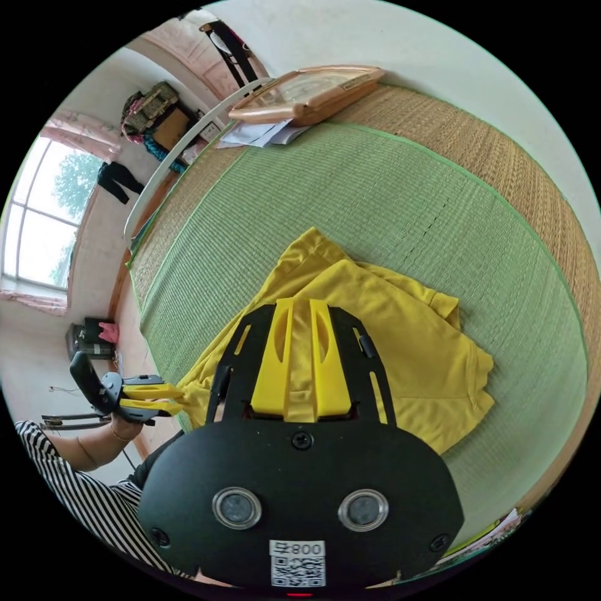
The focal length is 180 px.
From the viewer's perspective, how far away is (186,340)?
33.4cm

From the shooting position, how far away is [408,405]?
16.4 centimetres

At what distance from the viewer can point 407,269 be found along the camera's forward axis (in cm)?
20.2

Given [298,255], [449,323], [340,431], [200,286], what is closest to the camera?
[340,431]

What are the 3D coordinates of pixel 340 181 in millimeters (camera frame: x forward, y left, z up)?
(249, -61, 209)

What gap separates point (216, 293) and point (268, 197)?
210mm

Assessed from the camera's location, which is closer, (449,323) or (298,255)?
(449,323)

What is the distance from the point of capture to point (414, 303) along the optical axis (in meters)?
0.177

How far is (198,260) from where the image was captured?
352 mm

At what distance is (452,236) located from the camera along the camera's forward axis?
0.587 feet

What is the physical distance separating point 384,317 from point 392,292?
0.031m

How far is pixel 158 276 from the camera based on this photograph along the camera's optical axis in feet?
1.379

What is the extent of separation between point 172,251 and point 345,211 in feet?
1.529

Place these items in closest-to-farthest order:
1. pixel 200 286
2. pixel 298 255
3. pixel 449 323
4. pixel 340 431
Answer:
pixel 340 431, pixel 449 323, pixel 298 255, pixel 200 286

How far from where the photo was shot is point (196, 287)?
13.48 inches

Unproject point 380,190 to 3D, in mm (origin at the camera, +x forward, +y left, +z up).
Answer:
(222, -117, 177)

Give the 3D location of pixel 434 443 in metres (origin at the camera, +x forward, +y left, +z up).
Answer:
(0.142, -0.162, -0.169)

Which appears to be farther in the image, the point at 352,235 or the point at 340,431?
the point at 352,235

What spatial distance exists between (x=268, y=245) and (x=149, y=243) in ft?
1.899

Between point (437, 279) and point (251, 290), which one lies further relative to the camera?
point (251, 290)

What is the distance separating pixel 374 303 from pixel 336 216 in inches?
5.70

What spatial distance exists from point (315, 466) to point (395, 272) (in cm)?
22.2

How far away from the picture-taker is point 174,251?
0.399m
